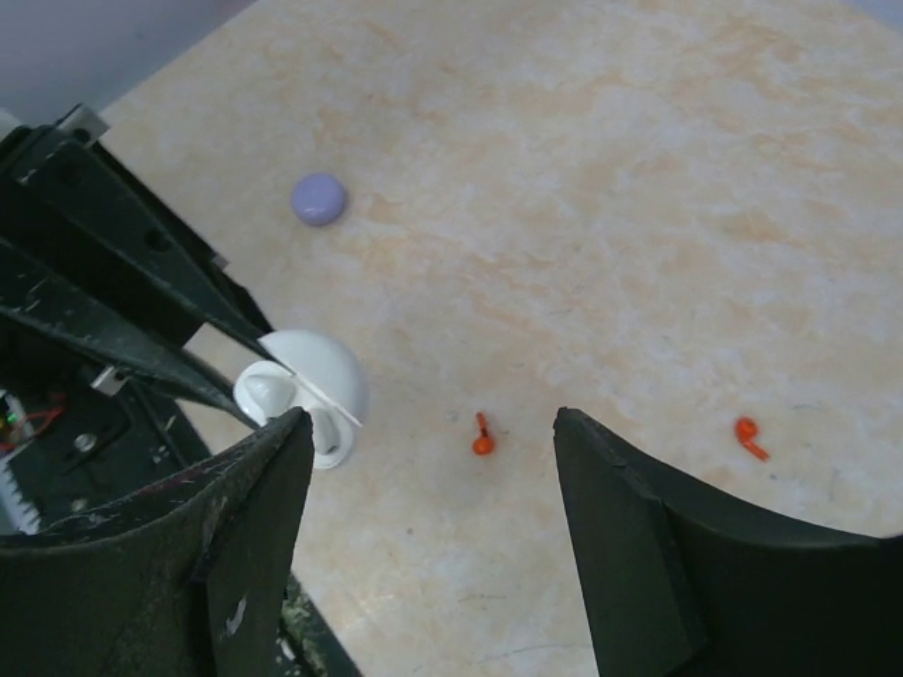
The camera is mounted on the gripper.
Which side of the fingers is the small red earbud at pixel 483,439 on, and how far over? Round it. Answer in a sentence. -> The sideways correction needed to align the end effector with the small red earbud at pixel 483,439 is 3 cm right.
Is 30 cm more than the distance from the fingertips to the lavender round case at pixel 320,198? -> nope
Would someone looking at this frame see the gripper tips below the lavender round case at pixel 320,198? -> Yep.
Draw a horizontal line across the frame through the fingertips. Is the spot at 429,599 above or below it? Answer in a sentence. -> In the frame, the spot at 429,599 is below the fingertips.
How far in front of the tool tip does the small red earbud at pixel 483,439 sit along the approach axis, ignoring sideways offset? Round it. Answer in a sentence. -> Depth-wise, along the approach, the small red earbud at pixel 483,439 lies in front of the fingers by 13 cm.
